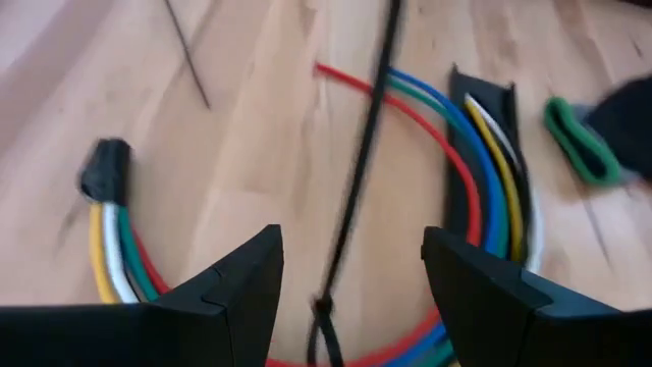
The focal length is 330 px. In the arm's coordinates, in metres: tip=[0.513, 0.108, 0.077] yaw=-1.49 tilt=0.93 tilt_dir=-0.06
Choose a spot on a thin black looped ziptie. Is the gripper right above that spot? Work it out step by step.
Thin black looped ziptie: pixel (322, 307)
Going straight down, the gripper lands at: (325, 294)
Gap right in the image: about -0.002 m
Gap up in the image: about -0.006 m
Image right, in the arm's axes = (cos(yaw), sin(yaw)) = (cos(-1.49), sin(-1.49)) = (0.081, -0.997)
Image up, in the arm's axes = (-sin(yaw), cos(yaw)) = (0.997, 0.081)
Move = gap right * image right + gap up * image up = -0.002 * (0.081, -0.997) + (-0.006) * (0.997, 0.081) = (-0.006, 0.002) m
New position = tip + move = (0.513, 0.108) + (-0.006, 0.002) = (0.507, 0.110) m
Distance to move = sqrt((-0.006)^2 + 0.002^2) = 0.006 m
Lined up (within 0.02 m)? 0.006 < 0.02, so yes
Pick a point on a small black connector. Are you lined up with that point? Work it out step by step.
Small black connector: pixel (105, 172)
Going straight down, the gripper lands at: (325, 294)
Gap right in the image: about -0.111 m
Gap up in the image: about 0.048 m
Image right, in the arm's axes = (cos(yaw), sin(yaw)) = (cos(-1.49), sin(-1.49)) = (0.081, -0.997)
Image up, in the arm's axes = (-sin(yaw), cos(yaw)) = (0.997, 0.081)
Move = gap right * image right + gap up * image up = -0.111 * (0.081, -0.997) + 0.048 * (0.997, 0.081) = (0.039, 0.115) m
New position = tip + move = (0.513, 0.108) + (0.039, 0.115) = (0.552, 0.223) m
Distance to move = sqrt(0.039^2 + 0.115^2) = 0.121 m
Lined up (within 0.02 m)? 0.121 >= 0.02, so no
